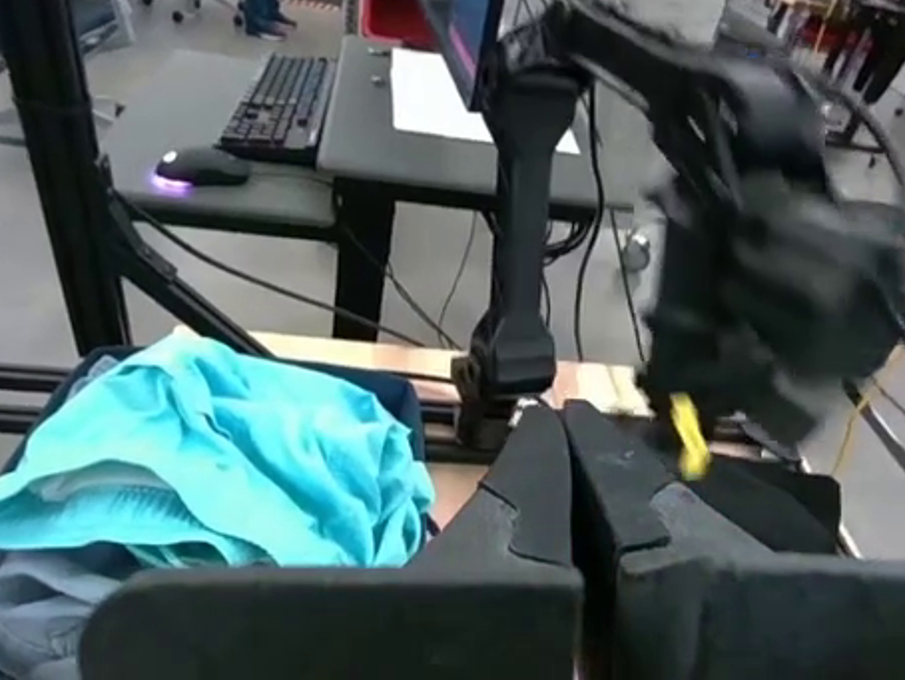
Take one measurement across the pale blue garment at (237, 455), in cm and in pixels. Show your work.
True size ≈ 25.6 cm
Edge pixels: (30, 435), (427, 474)
Size in the image = sqrt((427 - 30)^2 + (474 - 435)^2) = 399 px
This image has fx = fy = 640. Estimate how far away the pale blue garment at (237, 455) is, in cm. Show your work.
Distance from the camera = focal length * true size / size in the image = 640 * 25.6 / 399 = 41.1 cm
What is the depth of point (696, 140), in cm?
34.6
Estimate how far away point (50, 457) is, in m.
0.36
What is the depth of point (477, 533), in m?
0.06
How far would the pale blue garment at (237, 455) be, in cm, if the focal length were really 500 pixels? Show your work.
Distance from the camera = focal length * true size / size in the image = 500 * 25.6 / 399 = 32.1 cm
